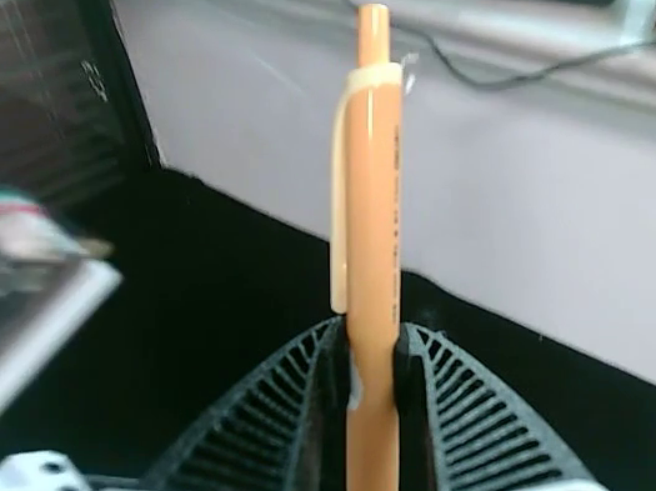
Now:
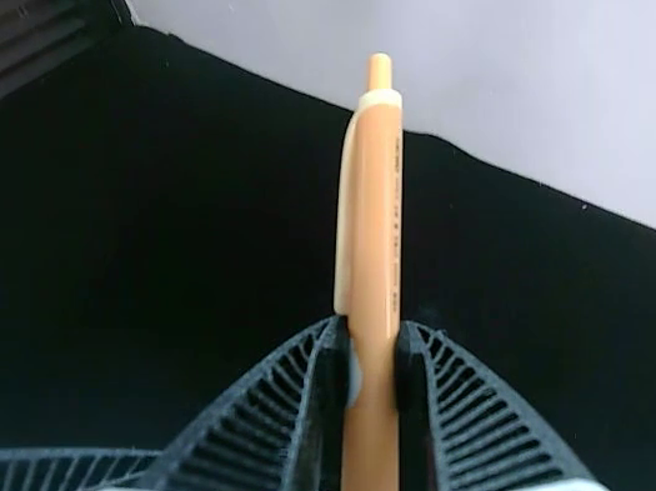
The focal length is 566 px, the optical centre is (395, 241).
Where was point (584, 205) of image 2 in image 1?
[547, 341]
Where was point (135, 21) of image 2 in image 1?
[163, 164]
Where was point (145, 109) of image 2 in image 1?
[163, 238]
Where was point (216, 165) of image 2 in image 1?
[222, 290]
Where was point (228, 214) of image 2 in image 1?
[229, 335]
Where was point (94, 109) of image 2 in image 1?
[117, 235]
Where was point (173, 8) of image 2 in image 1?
[199, 156]
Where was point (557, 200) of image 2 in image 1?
[524, 335]
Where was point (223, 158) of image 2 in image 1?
[229, 284]
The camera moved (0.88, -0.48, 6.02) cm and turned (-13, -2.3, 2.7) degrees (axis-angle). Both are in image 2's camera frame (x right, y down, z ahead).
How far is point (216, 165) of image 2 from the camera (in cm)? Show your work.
In image 1: (222, 290)
Lens distortion: small
With the camera's turn undone = (222, 290) rotated by (13, 2.3, -2.7) degrees = (245, 169)
Shift in x = 245 - 216 = 29 px
Pixels from centre = 245 - 395 = -150 px
Depth = (focal length * move right - pixels from centre * move ahead) / shift = (566 * 0.88 - (-150) * 6.02) / 29 = (498.08 - (-903)) / 29 = 1401.08 / 29 = 48.3 cm
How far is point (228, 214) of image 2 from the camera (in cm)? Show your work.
In image 1: (229, 335)
Lens distortion: small
With the camera's turn undone = (229, 335) rotated by (13, 2.3, -2.7) degrees = (257, 212)
Shift in x = 257 - 228 = 29 px
Pixels from centre = 257 - 395 = -138 px
Depth = (focal length * move right - pixels from centre * move ahead) / shift = (566 * 0.88 - (-138) * 6.02) / 29 = (498.08 - (-830.76)) / 29 = 1328.84 / 29 = 45.8 cm
